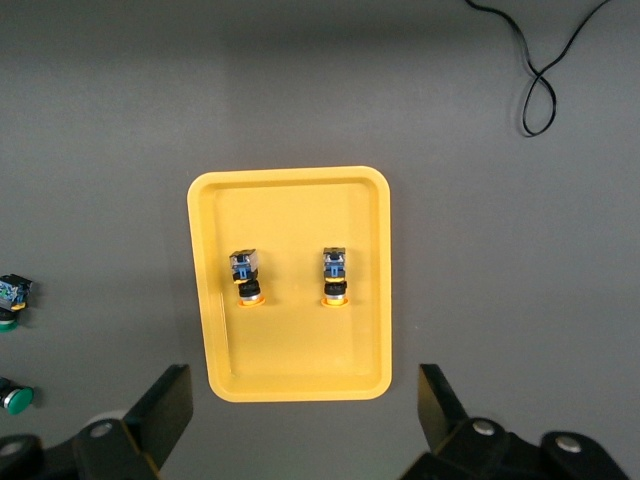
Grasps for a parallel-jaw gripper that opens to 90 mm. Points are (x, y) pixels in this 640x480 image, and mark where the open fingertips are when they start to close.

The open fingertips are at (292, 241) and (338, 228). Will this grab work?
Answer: No

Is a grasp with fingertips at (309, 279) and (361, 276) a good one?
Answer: Yes

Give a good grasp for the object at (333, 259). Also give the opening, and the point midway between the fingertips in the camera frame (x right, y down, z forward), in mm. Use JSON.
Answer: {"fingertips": [[318, 275], [354, 274]], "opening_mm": 50, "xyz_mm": [18, 47, 541]}

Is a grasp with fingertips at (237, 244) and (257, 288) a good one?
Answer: No

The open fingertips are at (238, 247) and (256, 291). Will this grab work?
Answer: No

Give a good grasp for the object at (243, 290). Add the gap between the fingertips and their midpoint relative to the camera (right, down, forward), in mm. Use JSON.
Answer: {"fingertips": [[224, 276], [273, 277]], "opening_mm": 69, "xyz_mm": [-103, 50, 544]}

